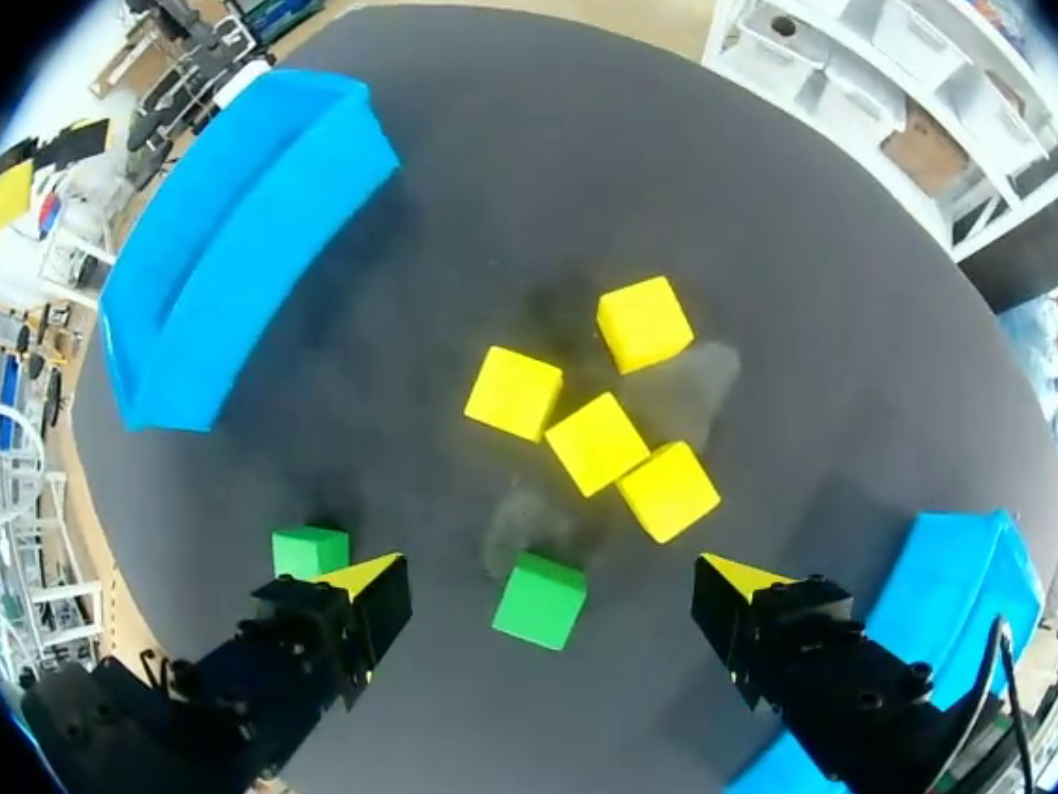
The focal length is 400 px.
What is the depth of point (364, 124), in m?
0.147
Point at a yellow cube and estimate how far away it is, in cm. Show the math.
Position in the image: (597, 443)
Edge pixels: (575, 411), (618, 475)
Size in pixels = sqrt((618 - 575)^2 + (475 - 411)^2) = 77 px
Actual size ≈ 2.9 cm
Depth = focal length * actual size / size in pixels = 400 * 2.9 / 77 = 15.1 cm
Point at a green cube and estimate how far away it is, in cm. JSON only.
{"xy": [546, 594], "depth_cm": 13.5}
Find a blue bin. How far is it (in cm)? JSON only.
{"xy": [293, 158], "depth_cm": 12.6}
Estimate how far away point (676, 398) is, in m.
0.176
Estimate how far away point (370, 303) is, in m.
0.186
